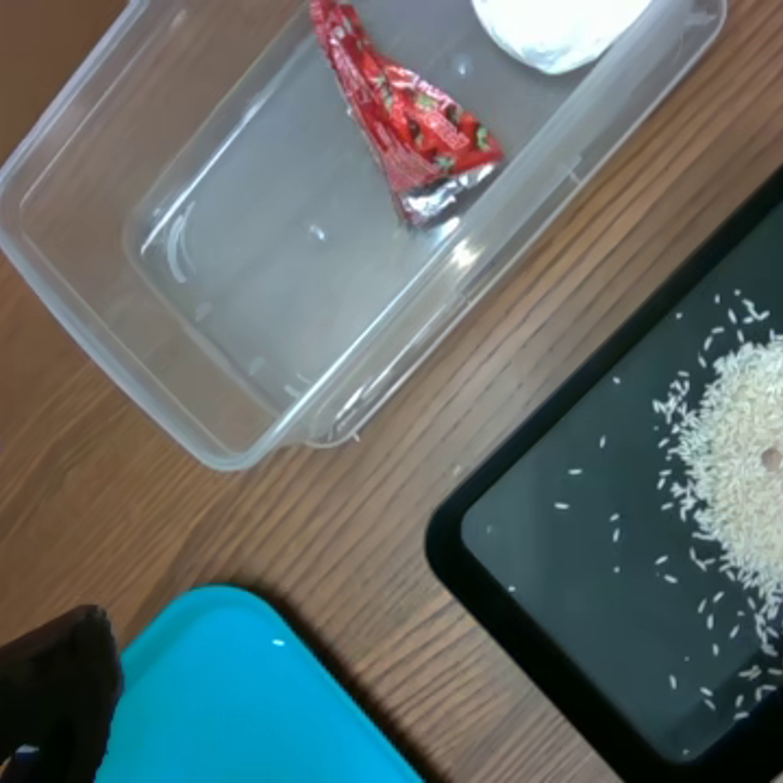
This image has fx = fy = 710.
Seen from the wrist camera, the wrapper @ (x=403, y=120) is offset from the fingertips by 1.1 inches to the left.
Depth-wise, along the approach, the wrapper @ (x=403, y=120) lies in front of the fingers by 12.7 inches.
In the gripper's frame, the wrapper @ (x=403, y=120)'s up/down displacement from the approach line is 1.8 inches up.
